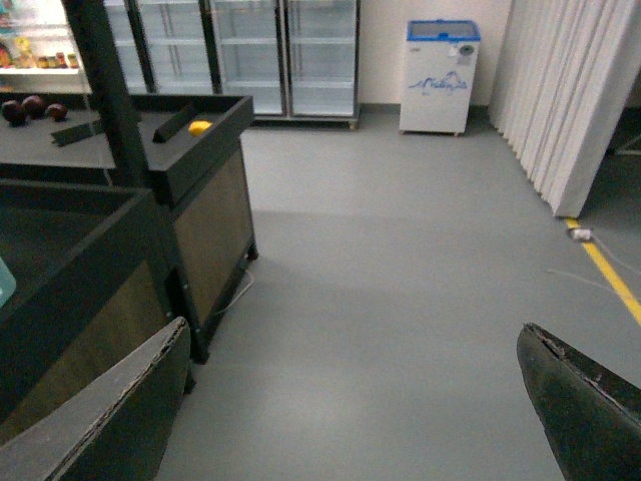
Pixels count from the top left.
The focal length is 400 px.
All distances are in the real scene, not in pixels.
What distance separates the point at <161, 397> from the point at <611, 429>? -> The estimated distance from the point at <611, 429> to the point at <161, 397> is 8.7 cm.
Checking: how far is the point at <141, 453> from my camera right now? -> By my estimate, the point at <141, 453> is 7.8 cm from the camera.
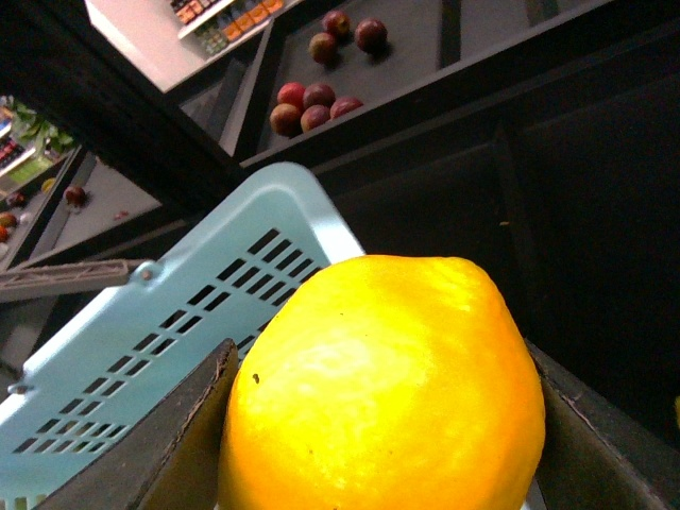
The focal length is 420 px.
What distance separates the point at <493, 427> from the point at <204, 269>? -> The estimated distance from the point at <204, 269> to the point at <493, 427> is 24.1 cm.
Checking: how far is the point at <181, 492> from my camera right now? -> By my estimate, the point at <181, 492> is 6.7 cm from the camera.
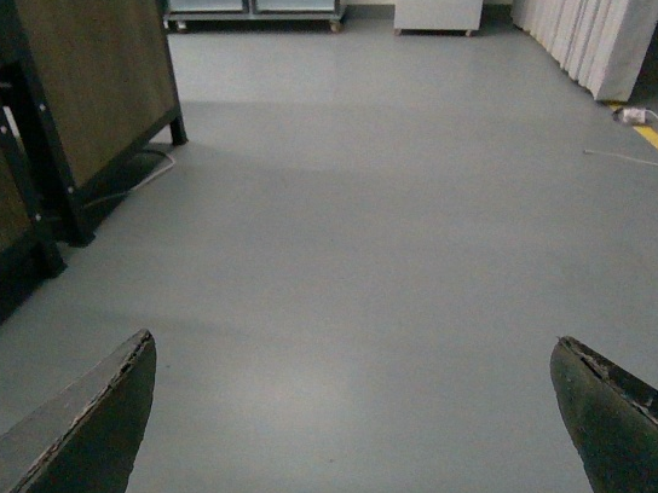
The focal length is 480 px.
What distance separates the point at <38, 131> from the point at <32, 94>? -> The estimated distance from the point at <32, 94> to the point at <38, 131> is 7.5 cm.
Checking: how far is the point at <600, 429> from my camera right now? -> By my estimate, the point at <600, 429> is 8.6 cm from the camera.
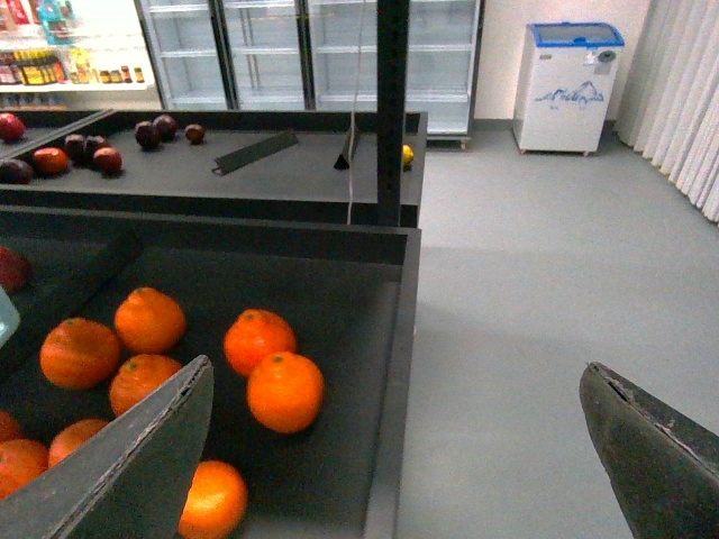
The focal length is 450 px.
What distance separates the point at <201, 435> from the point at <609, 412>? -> The estimated distance from the point at <609, 412> to the point at <201, 435> is 8.3 cm.
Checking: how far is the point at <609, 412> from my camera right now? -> By my estimate, the point at <609, 412> is 8.9 cm from the camera.
